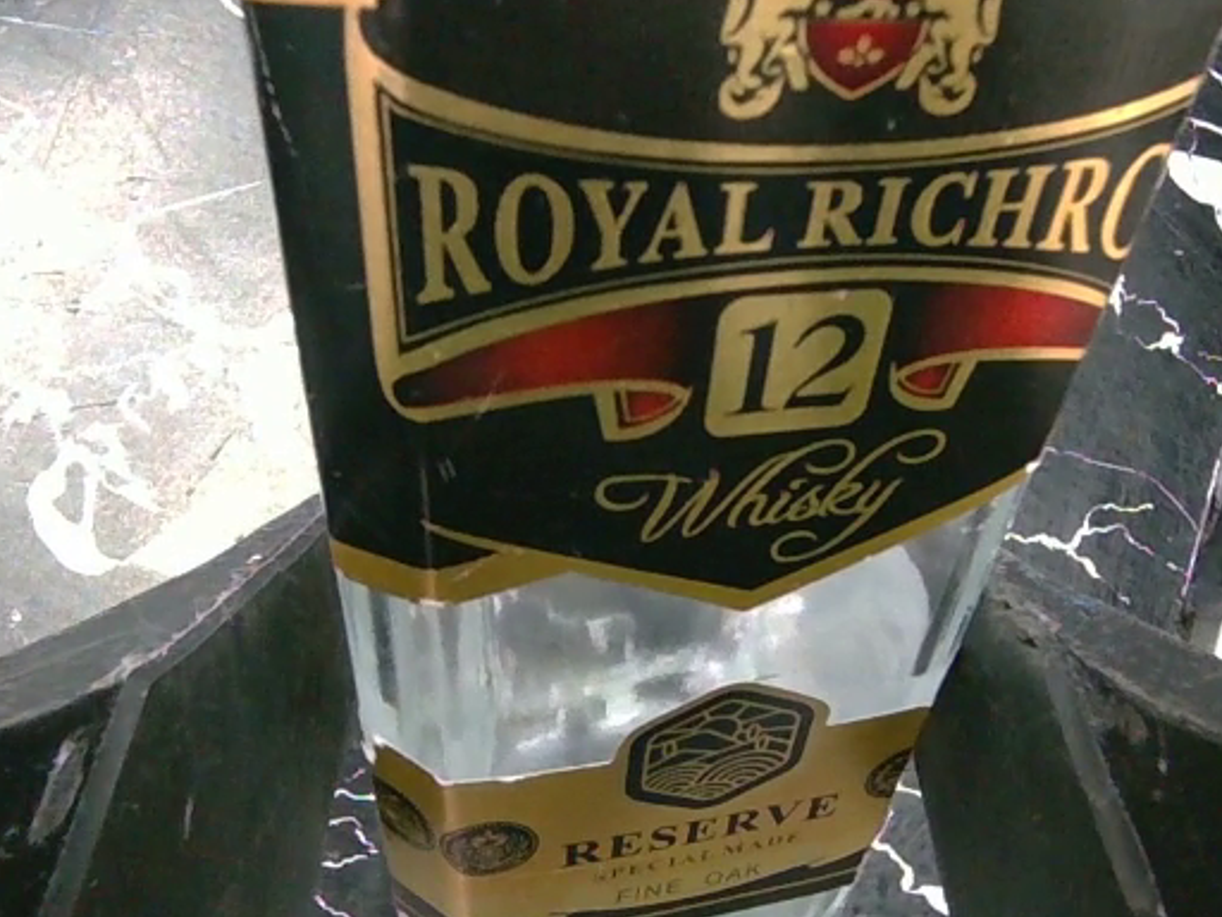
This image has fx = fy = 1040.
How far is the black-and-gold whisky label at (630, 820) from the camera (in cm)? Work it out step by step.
True size: about 5.1 cm
Opposite edges: (387, 862), (902, 774)
Size in pixels = sqrt((902 - 387)^2 + (862 - 774)^2) = 522 px
Depth = focal length * true size / size in pixels = 1040 * 5.1 / 522 = 10.2 cm
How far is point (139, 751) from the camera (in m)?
0.080
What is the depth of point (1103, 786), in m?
0.078
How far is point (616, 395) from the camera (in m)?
0.064
